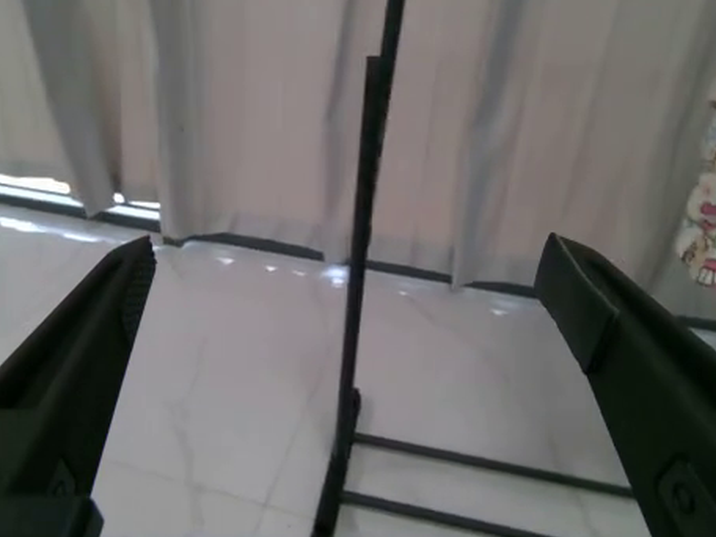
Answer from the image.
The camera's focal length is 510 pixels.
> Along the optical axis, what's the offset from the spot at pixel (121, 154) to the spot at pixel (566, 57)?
-29 cm
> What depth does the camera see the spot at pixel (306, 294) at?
143 cm
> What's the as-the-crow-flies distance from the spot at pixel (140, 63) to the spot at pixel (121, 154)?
33 cm
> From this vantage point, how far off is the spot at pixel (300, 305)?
138 cm
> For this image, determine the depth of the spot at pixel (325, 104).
140 cm
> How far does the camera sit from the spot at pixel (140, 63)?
137 cm
